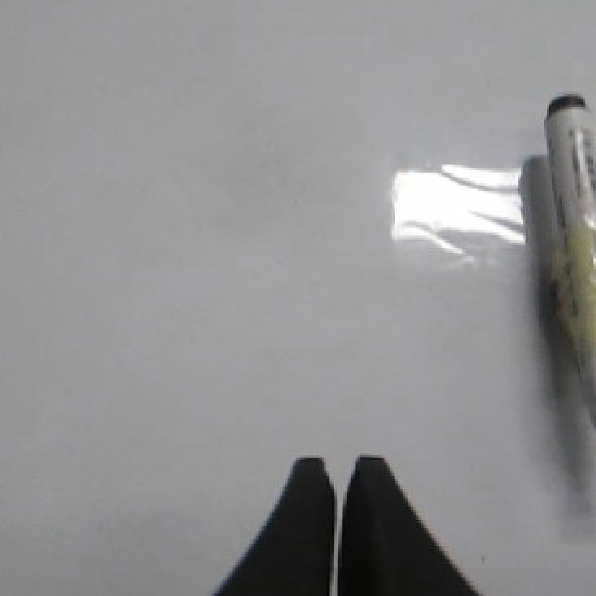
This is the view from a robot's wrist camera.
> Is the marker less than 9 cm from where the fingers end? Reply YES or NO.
NO
